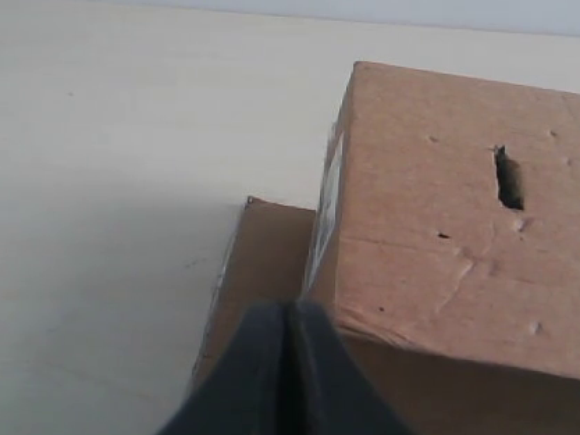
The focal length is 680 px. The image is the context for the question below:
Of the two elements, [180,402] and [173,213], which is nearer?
[180,402]

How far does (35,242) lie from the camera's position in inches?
14.99

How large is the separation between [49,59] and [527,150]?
39.2 centimetres

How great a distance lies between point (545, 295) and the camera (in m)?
0.237

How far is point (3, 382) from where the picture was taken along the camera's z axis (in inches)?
12.28

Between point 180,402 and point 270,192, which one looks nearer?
point 180,402

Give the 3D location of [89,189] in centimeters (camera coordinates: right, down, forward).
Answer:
(-12.3, -1.7, 42.1)

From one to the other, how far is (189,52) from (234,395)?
52.1 centimetres

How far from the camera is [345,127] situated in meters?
0.312

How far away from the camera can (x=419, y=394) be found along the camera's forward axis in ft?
0.728

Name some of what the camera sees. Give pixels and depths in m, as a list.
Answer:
- box [565, 285]: 0.241 m

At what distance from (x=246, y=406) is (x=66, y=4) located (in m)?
0.615

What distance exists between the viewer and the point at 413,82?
1.131 ft

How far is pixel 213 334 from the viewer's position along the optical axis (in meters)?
0.343

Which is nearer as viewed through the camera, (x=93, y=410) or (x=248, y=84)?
(x=93, y=410)

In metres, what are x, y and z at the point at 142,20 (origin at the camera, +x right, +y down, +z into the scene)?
(-0.135, -0.180, 0.613)

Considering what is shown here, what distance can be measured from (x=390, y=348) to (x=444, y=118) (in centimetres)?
14.5

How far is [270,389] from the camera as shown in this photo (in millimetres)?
88
